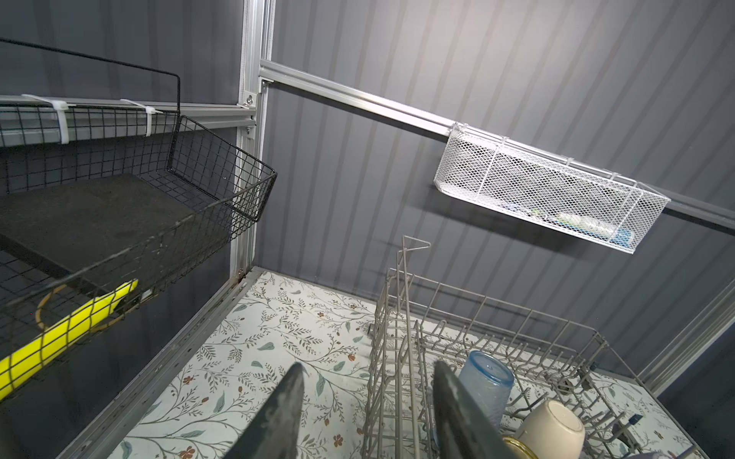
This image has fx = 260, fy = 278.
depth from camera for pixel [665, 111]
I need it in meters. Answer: 0.506 meters.
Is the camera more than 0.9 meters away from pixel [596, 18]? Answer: No.
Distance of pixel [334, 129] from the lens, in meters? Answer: 0.587 meters.
